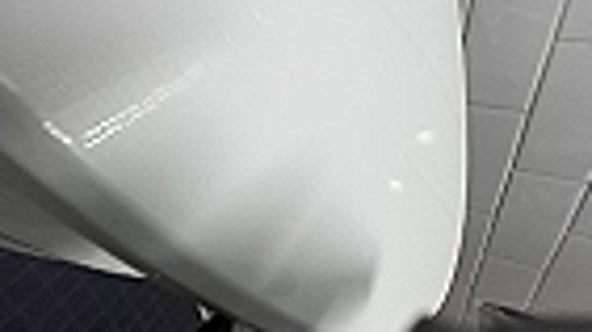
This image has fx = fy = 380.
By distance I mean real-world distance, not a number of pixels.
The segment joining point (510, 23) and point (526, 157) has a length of 0.159m.
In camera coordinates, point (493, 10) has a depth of 0.373m.
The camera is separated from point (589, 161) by 0.413m.
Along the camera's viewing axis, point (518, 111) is 0.416m out.
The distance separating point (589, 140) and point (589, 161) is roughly 0.027m.
